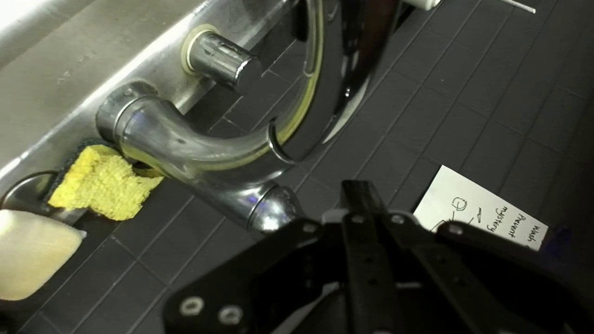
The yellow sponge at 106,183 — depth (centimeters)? About 30.7 centimeters.
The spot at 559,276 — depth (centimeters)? About 9.6 centimeters.
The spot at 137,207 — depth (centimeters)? About 35.8 centimeters.
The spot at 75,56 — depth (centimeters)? About 30.1 centimeters.
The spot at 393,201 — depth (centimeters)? About 39.5 centimeters.
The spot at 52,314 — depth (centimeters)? About 35.5 centimeters.
